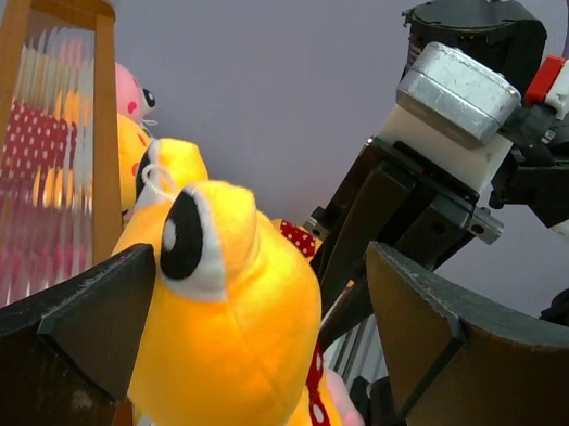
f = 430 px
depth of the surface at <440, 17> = 9 in
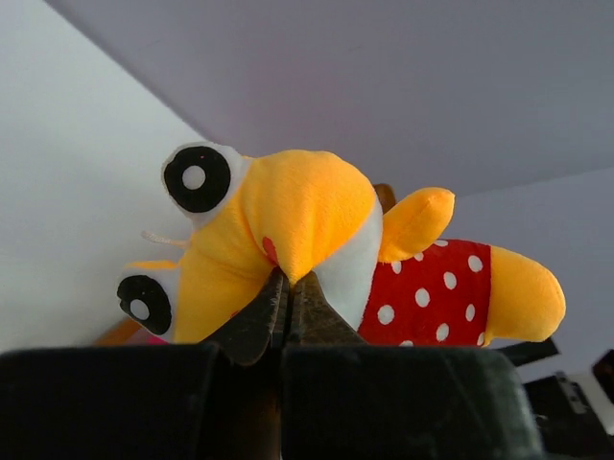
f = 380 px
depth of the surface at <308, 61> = 22 in
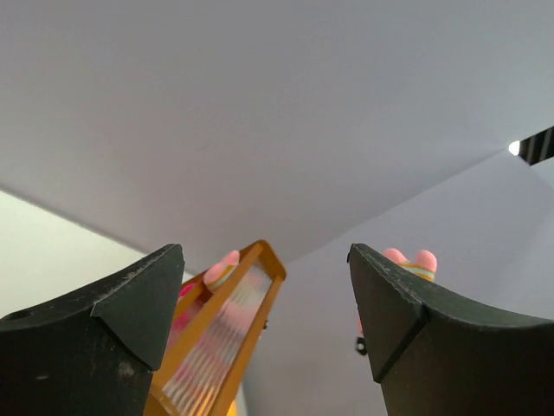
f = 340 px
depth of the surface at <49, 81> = 20 in
